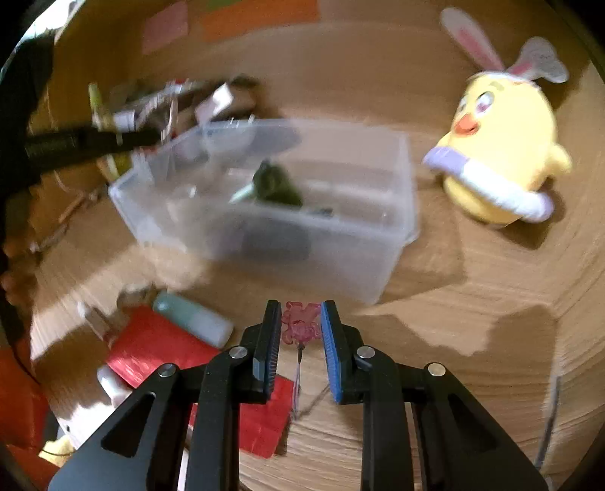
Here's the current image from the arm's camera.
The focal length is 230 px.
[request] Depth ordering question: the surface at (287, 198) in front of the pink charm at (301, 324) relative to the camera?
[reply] no
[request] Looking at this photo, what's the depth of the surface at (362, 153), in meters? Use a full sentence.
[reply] The z-distance from the camera to the surface at (362, 153) is 0.232 m.
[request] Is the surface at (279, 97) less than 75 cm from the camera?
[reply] yes
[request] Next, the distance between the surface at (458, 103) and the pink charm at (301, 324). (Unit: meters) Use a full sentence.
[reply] From the surface at (458, 103) to the pink charm at (301, 324) it is 0.350 m.
